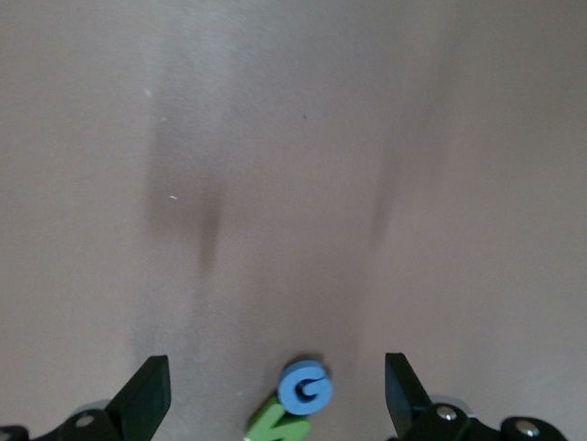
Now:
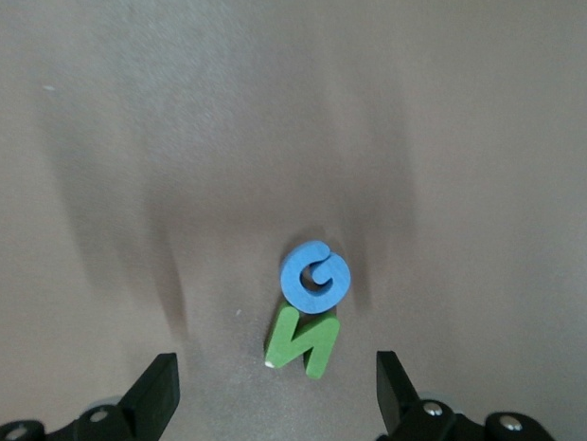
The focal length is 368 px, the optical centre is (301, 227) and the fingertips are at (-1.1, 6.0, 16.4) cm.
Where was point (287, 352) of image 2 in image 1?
[264, 435]
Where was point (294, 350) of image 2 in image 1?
[270, 435]
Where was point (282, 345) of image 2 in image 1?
[262, 429]
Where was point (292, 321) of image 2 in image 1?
[276, 415]
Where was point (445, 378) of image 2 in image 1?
out of view
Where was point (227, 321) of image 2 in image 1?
[227, 395]
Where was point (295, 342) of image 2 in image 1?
[273, 430]
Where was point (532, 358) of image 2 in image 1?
out of view
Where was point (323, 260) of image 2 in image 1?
[316, 379]
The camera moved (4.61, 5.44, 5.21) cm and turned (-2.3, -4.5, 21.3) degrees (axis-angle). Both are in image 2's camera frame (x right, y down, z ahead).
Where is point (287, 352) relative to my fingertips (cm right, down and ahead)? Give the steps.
In image 1: (264, 435)
Lens distortion: small
With the camera's turn undone = (264, 435) rotated by (2.3, 4.5, -21.3) degrees = (367, 411)
Shift in x = 367 - 287 = 80 px
Pixels from centre = 367 - 301 = 66 px
Depth = (focal length · move right - pixels from centre · move ahead) / shift = (368 · 4.61 - 66 · 5.21) / 80 = (1696.48 - 343.86) / 80 = 1352.62 / 80 = 16.9 cm
Right of the camera = (x - centre x) · depth / focal length = (287 - 301) · 16.9 / 368 = -0.6 cm
Down from the camera = (y - centre y) · depth / focal length = (352 - 227) · 16.9 / 368 = 5.7 cm
Offset = (right, down, depth) - fingertips = (-0.6, 5.7, 16.9) - (-1.1, 6.0, 16.4) = (0.5, -0.3, 0.5) cm
Between the fingers? maybe
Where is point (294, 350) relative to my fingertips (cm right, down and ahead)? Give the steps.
In image 1: (270, 435)
Lens distortion: small
With the camera's turn undone = (270, 435) rotated by (2.3, 4.5, -21.3) degrees = (372, 409)
Shift in x = 372 - 294 = 78 px
Pixels from centre = 372 - 301 = 71 px
Depth = (focal length · move right - pixels from centre · move ahead) / shift = (368 · 4.61 - 71 · 5.21) / 78 = (1696.48 - 369.91) / 78 = 1326.57 / 78 = 17.0 cm
Right of the camera = (x - centre x) · depth / focal length = (294 - 301) · 17.0 / 368 = -0.3 cm
Down from the camera = (y - centre y) · depth / focal length = (350 - 227) · 17.0 / 368 = 5.7 cm
Offset = (right, down, depth) - fingertips = (-0.3, 5.7, 17.0) - (-1.1, 6.0, 16.4) = (0.8, -0.3, 0.6) cm
Between the fingers? maybe
